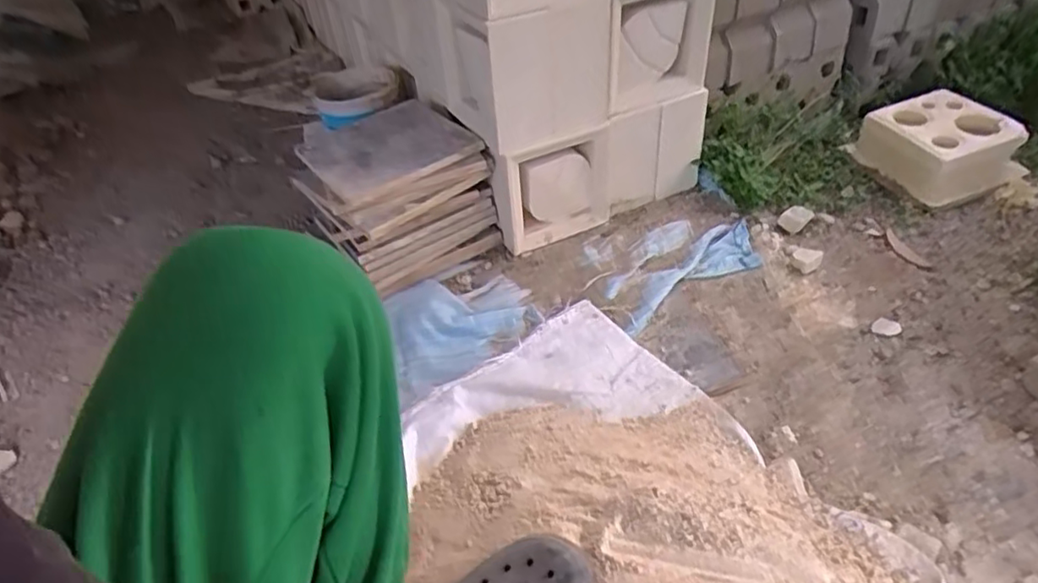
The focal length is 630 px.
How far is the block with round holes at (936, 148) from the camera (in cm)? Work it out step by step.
Edge pixels: (845, 147), (1021, 146)
Physical size ≈ 35.2 cm
Apparent size = √((1021 − 845)² + (147 − 146)²) = 176 px
Depth = focal length × physical size / apparent size = 630 × 35.2 / 176 = 126.0 cm
